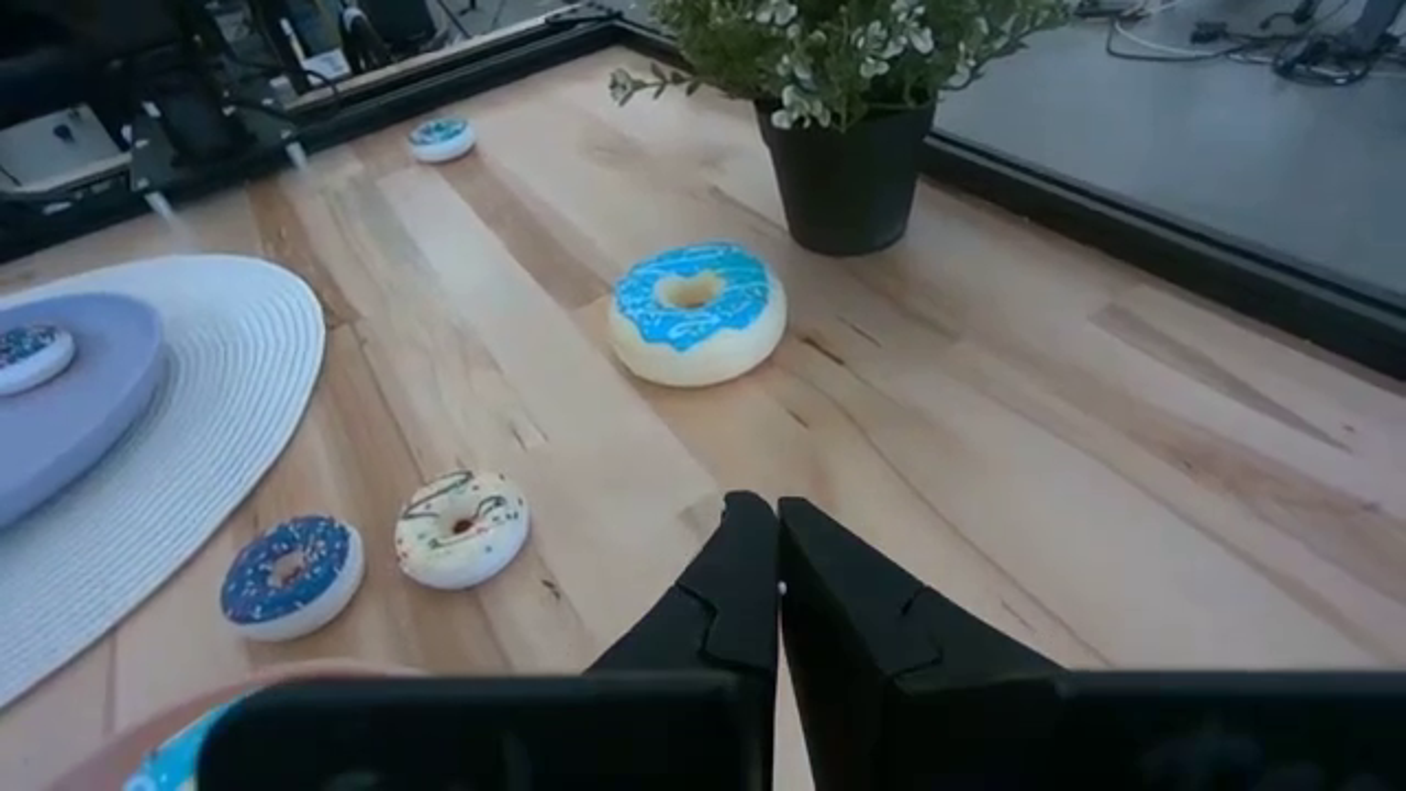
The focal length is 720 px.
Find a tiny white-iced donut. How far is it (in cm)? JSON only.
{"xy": [462, 528], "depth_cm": 26.2}
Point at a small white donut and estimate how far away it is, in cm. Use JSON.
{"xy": [36, 348], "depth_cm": 37.9}
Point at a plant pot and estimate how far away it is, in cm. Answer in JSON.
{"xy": [846, 172], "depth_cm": 33.3}
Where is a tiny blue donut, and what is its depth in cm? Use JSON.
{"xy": [299, 567], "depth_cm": 25.5}
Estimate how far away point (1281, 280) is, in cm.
28.8
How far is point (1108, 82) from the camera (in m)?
2.286
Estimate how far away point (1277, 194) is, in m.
1.707
